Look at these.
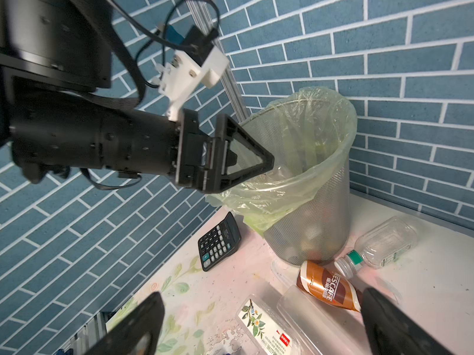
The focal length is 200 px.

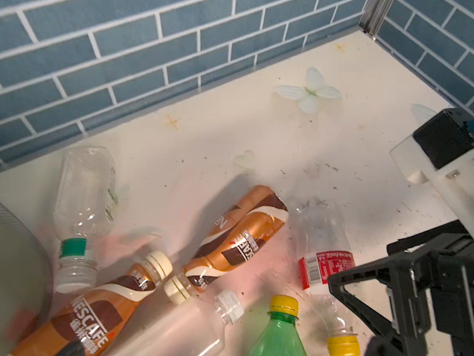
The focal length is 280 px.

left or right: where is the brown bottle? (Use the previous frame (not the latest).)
right

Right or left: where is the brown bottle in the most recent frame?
left

